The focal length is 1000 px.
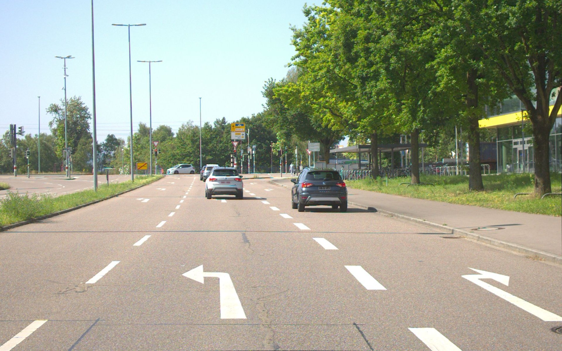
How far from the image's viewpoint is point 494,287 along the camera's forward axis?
499 inches

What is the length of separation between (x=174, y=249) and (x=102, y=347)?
9.34 m

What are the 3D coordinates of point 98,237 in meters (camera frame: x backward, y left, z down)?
(-20.50, 3.69, 1.33)

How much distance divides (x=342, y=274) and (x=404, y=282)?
120cm

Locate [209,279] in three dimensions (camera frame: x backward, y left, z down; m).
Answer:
(-13.11, 0.91, 1.39)

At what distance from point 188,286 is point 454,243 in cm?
900

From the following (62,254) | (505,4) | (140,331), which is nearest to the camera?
(140,331)

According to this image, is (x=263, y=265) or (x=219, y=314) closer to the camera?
(x=219, y=314)

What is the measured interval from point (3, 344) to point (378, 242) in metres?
12.3

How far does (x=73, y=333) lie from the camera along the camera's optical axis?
8.94 meters

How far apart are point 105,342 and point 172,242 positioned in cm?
1062

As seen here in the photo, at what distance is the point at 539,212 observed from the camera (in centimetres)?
2750

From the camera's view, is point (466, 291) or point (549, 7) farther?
point (549, 7)

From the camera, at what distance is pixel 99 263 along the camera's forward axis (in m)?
15.3

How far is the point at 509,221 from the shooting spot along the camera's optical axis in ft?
80.5

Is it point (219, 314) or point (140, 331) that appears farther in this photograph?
point (219, 314)

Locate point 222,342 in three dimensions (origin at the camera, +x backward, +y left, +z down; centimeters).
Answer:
(-851, 48, 144)

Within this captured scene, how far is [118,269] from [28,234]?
741 centimetres

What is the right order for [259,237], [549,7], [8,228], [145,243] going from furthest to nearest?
[549,7], [8,228], [259,237], [145,243]

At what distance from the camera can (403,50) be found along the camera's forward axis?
4133 centimetres

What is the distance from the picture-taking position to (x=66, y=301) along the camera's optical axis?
36.3 ft

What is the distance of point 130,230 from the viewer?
22.8 m

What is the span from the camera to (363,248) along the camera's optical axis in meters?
18.4
